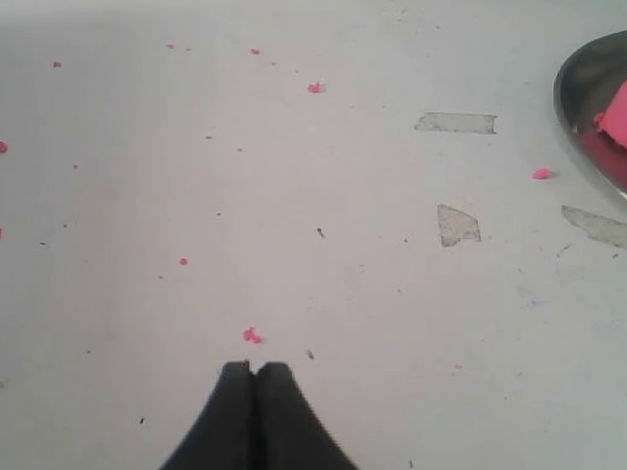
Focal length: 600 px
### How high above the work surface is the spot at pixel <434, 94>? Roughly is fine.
0 mm

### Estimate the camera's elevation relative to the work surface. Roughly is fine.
213 mm

